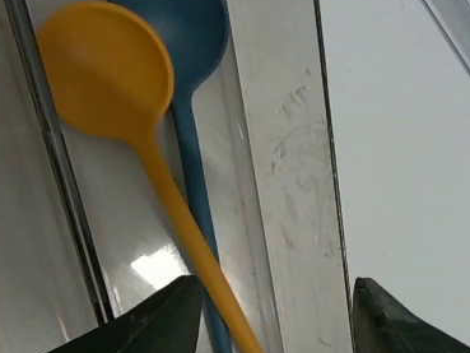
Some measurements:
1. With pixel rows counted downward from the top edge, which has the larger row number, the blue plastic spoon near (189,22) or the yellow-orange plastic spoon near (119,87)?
The yellow-orange plastic spoon
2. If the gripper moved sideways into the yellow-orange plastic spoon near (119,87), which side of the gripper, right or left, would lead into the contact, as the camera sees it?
Left
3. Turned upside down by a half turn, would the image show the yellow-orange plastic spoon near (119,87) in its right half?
Yes
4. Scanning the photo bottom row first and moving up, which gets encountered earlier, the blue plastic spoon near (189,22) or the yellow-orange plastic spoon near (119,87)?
The yellow-orange plastic spoon
